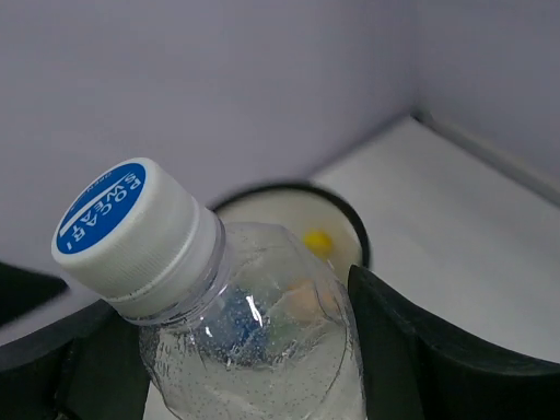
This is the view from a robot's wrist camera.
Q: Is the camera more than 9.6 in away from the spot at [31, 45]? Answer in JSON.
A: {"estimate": true}
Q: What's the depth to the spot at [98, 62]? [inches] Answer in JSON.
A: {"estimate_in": 20.7}
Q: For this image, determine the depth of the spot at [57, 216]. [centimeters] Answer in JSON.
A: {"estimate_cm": 60.6}
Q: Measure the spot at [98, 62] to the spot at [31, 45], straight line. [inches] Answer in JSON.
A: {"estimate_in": 2.9}
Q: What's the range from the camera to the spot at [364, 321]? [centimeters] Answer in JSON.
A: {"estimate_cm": 12.5}
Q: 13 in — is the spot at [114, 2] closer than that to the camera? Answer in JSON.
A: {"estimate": false}
